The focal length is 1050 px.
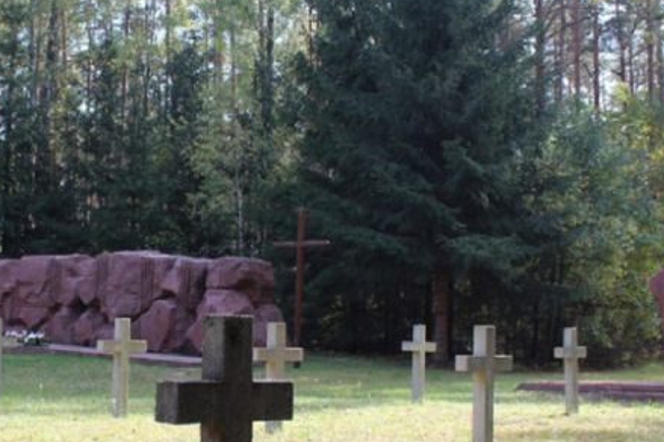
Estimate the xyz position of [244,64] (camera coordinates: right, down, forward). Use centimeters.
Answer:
(-264, -467, 3159)

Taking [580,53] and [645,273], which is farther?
[580,53]

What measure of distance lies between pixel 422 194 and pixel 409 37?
12.2 ft

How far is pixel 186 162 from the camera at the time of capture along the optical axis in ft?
101

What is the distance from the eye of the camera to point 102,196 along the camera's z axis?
3163cm

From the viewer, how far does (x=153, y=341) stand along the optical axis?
21.2 meters

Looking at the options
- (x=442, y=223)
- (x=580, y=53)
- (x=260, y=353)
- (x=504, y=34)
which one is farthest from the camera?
(x=580, y=53)

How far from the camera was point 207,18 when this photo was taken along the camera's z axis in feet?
113

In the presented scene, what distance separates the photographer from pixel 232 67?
34689mm

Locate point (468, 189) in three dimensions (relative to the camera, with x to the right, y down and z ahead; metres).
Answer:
(2.85, -0.65, 22.98)

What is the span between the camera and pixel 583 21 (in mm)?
33459

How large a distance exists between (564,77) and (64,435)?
28.8 m

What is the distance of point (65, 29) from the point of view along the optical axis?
3453 cm

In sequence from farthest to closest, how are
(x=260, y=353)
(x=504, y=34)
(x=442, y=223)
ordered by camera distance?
1. (x=504, y=34)
2. (x=442, y=223)
3. (x=260, y=353)

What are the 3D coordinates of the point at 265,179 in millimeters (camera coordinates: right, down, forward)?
(-1726, -1065, 27089)

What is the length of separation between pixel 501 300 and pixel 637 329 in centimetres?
358

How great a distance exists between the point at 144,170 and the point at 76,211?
9.60 feet

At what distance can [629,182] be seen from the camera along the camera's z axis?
2611 centimetres

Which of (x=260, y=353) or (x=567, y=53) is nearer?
(x=260, y=353)

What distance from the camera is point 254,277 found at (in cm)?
2180

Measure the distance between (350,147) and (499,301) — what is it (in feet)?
17.6

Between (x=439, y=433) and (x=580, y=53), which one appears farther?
(x=580, y=53)

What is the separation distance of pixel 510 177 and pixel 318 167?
5.11 meters
